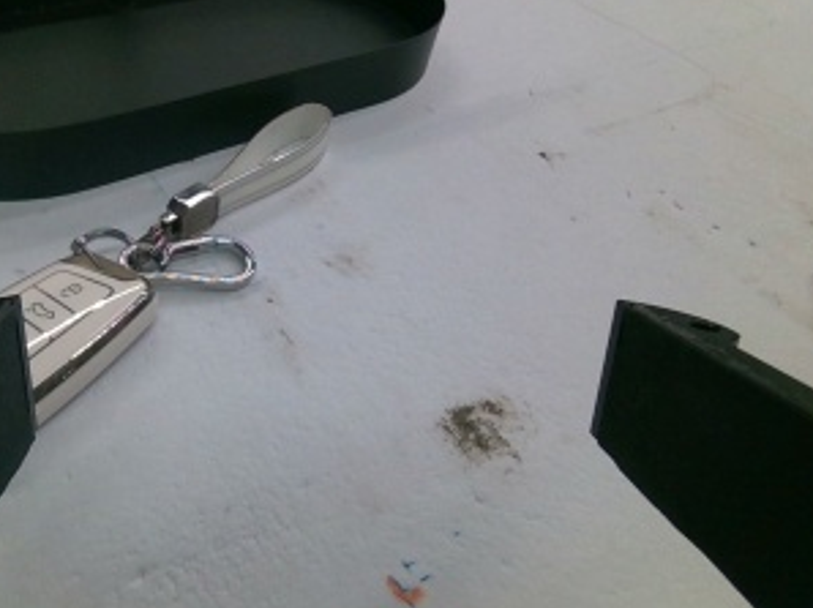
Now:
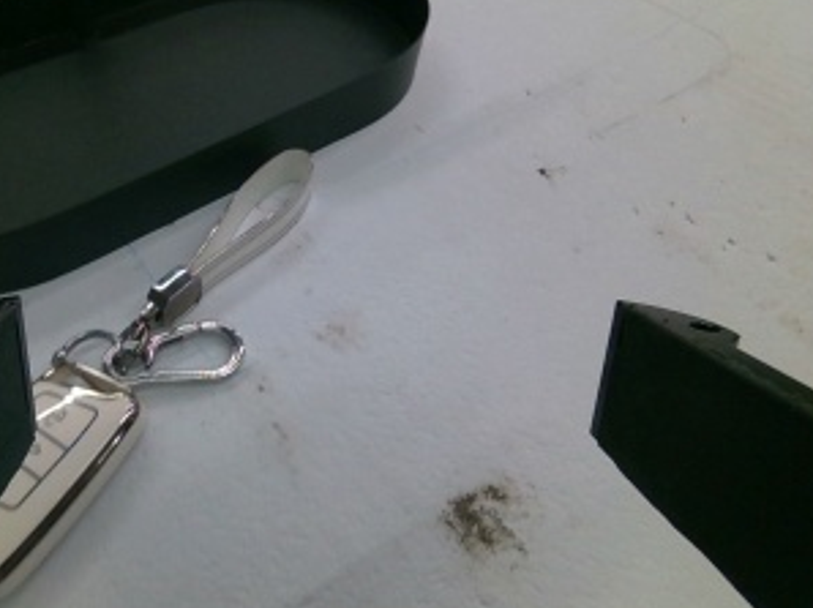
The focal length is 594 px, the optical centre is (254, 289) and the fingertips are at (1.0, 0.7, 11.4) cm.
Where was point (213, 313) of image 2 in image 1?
[227, 233]
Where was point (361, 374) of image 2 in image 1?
[367, 298]
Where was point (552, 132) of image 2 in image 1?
[552, 125]
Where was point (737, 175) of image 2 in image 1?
[722, 176]
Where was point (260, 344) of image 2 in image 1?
[271, 265]
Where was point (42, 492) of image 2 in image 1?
[52, 351]
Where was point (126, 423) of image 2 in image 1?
[140, 305]
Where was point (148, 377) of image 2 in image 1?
[162, 276]
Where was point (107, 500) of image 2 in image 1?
[111, 379]
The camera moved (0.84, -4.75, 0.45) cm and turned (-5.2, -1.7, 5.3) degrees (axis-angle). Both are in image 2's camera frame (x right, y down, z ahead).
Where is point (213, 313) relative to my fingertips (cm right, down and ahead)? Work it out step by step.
Match in image 1: (227, 233)
Lens distortion: small
With the camera's turn undone = (227, 233) rotated by (5.2, 1.7, -5.3) degrees = (237, 180)
Parallax in y = 180 - 313 = -133 px
Pixels from centre = 180 - 289 = -109 px
Depth = (focal length * move down - pixels from centre * move ahead) / parallax = (594 * (-4.75) - (-109) * 0.45) / (-133) = (-2821.5 - (-49.05)) / (-133) = -2772.45 / (-133) = 20.8 cm
Right of the camera = (x - centre x) * depth / focal length = (213 - 254) * 20.8 / 594 = -1.4 cm
Down from the camera = (y - centre y) * depth / focal length = (313 - 289) * 20.8 / 594 = 0.8 cm
Offset = (right, down, depth) - fingertips = (-1.4, 0.8, 20.8) - (1.0, 0.7, 11.4) = (-2.4, 0.1, 9.4) cm
Would the fingertips close on that exact spot? no
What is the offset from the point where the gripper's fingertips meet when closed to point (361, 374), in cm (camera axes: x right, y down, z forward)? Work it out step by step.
Match in image 1: (367, 298)
Lens distortion: small
With the camera's turn undone = (367, 298) rotated by (5.2, 1.7, -5.3) degrees = (384, 233)
Parallax in y = 233 - 374 = -141 px
Pixels from centre = 233 - 289 = -56 px
Depth = (focal length * move down - pixels from centre * move ahead) / parallax = (594 * (-4.75) - (-56) * 0.45) / (-141) = (-2821.5 - (-25.2)) / (-141) = -2796.3 / (-141) = 19.8 cm
Right of the camera = (x - centre x) * depth / focal length = (361 - 254) * 19.8 / 594 = 3.6 cm
Down from the camera = (y - centre y) * depth / focal length = (374 - 289) * 19.8 / 594 = 2.8 cm
Offset = (right, down, depth) - fingertips = (3.6, 2.8, 19.8) - (1.0, 0.7, 11.4) = (2.6, 2.1, 8.4) cm
Would the fingertips close on that exact spot? no
